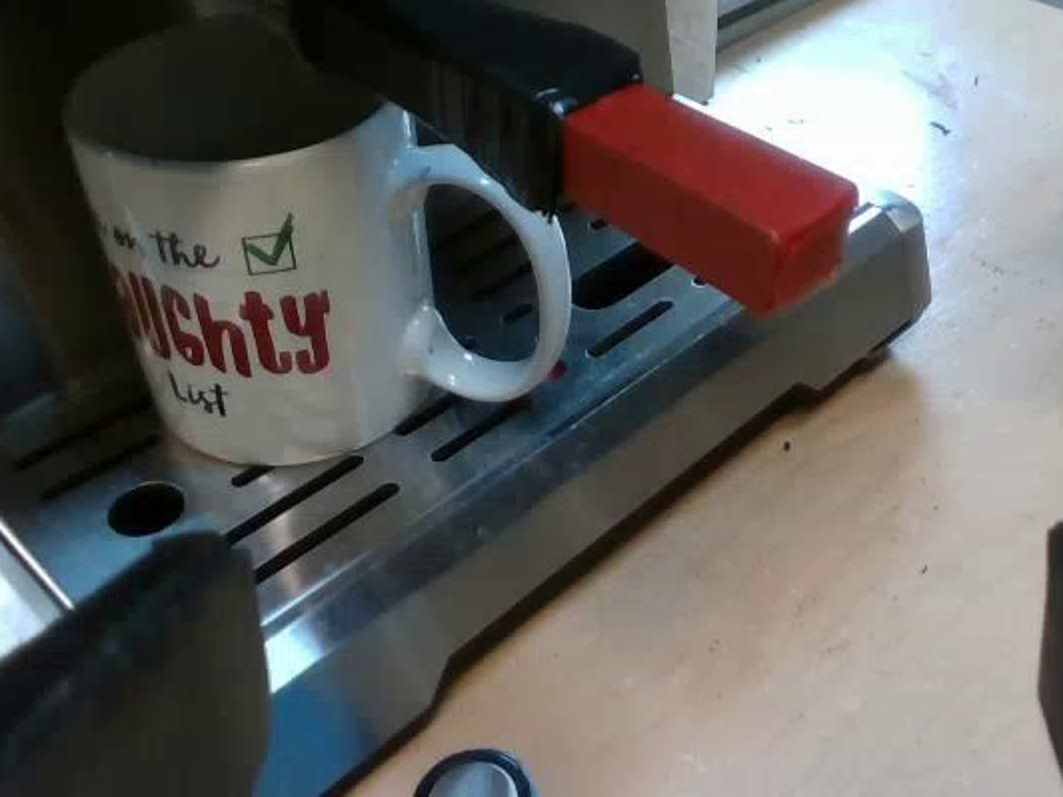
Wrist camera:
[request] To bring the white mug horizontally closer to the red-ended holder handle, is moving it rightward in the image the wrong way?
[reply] no
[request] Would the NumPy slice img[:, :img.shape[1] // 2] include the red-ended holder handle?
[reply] no
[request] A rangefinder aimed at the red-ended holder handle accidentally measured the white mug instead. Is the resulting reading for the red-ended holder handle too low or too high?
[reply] too high
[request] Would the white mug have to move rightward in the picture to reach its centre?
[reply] yes
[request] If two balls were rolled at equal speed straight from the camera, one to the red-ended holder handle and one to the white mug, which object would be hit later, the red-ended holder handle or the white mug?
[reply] the white mug
